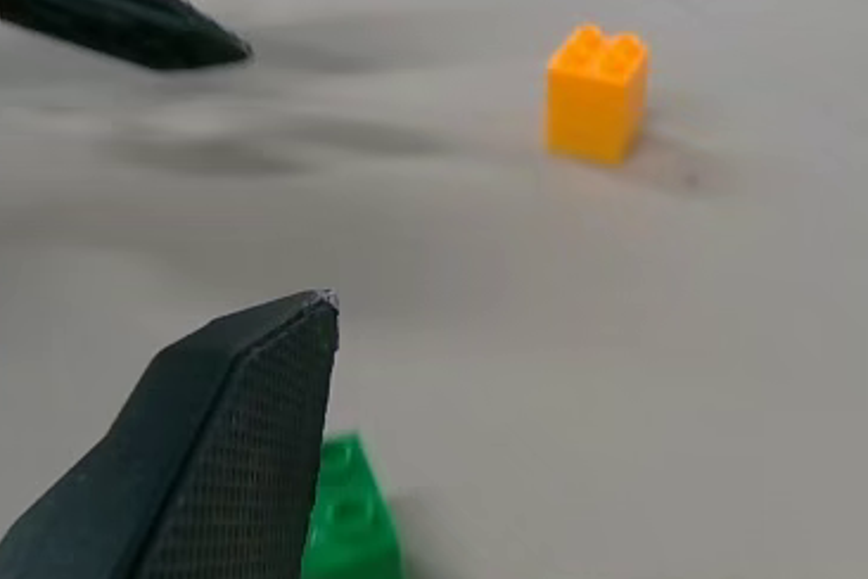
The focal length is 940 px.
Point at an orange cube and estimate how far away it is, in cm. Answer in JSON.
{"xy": [598, 91], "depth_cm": 33.3}
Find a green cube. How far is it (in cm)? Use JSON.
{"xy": [340, 525], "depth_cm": 17.9}
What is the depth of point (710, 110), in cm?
38.5
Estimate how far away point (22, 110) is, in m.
0.360
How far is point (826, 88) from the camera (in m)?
0.402
